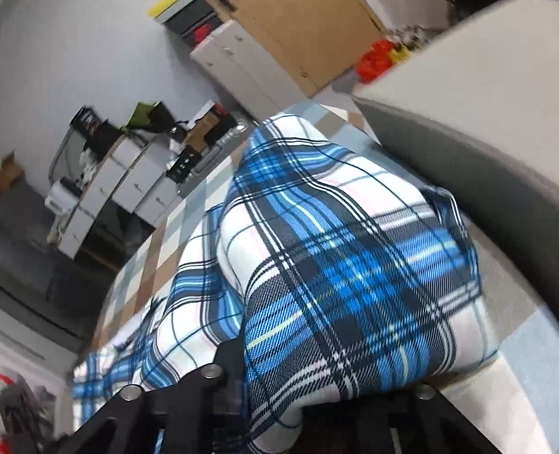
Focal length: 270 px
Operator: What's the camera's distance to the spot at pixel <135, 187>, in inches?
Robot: 52.7
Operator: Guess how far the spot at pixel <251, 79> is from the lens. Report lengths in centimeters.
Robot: 123.7
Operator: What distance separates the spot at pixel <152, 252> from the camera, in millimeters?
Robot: 501
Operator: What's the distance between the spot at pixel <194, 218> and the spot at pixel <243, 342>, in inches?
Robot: 15.5
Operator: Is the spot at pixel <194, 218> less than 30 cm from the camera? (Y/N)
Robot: N
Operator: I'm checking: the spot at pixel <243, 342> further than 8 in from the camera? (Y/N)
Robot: N
